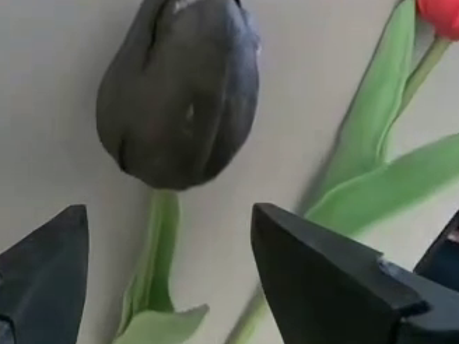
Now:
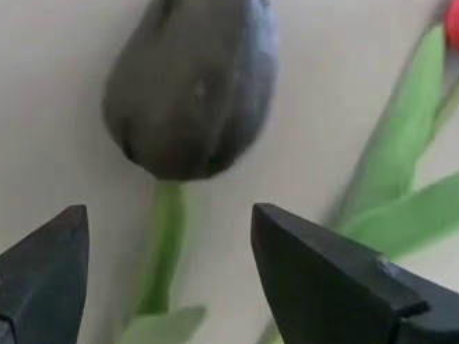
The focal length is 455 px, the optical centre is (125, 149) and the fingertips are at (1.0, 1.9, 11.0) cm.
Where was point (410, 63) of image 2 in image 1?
[384, 32]
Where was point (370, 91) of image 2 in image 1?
[346, 65]
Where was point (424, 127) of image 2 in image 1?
[398, 96]
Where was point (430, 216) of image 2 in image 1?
[405, 185]
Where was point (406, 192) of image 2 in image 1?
[381, 161]
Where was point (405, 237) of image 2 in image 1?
[383, 202]
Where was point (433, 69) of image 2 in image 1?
[404, 40]
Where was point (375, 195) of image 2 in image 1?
[353, 163]
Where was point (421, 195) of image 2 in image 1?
[396, 165]
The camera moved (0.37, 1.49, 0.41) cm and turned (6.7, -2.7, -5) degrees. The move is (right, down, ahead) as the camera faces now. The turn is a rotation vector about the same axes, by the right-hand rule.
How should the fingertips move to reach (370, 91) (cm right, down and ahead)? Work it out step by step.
Match in image 1: (346, 65)
Lens distortion: small
Without the rotation = (346, 65) rotated by (-6.7, 2.7, 5) degrees = (375, 138)
Disparity in y = 138 - 91 = 47 px
Pixels from centre = 138 - 149 = -11 px
Depth = (focal length · move down - pixels from centre · move ahead) / disparity = (455 · 1.49 - (-11) · 0.41) / 47 = (677.95 - (-4.51)) / 47 = 682.46 / 47 = 14.5 cm
Right of the camera = (x - centre x) · depth / focal length = (370 - 125) · 14.5 / 455 = 7.8 cm
Down from the camera = (y - centre y) · depth / focal length = (91 - 149) · 14.5 / 455 = -1.8 cm
From the fingertips = (right, down, depth) - fingertips = (7.8, -1.8, 14.5) - (1.0, 1.9, 11.0) = (6.8, -3.7, 3.5) cm
Would closing now pinch that exact spot? no
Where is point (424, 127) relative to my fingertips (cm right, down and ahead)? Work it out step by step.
Match in image 1: (398, 96)
Lens distortion: small
Without the rotation = (398, 96) rotated by (-6.7, 2.7, 5) degrees = (428, 174)
Disparity in y = 174 - 127 = 47 px
Pixels from centre = 174 - 149 = 25 px
Depth = (focal length · move down - pixels from centre · move ahead) / disparity = (455 · 1.49 - 25 · 0.41) / 47 = (677.95 - 10.25) / 47 = 667.7 / 47 = 14.2 cm
Right of the camera = (x - centre x) · depth / focal length = (424 - 125) · 14.2 / 455 = 9.3 cm
Down from the camera = (y - centre y) · depth / focal length = (127 - 149) · 14.2 / 455 = -0.7 cm
From the fingertips = (right, down, depth) - fingertips = (9.3, -0.7, 14.2) - (1.0, 1.9, 11.0) = (8.3, -2.6, 3.2) cm
Would closing now pinch that exact spot? no
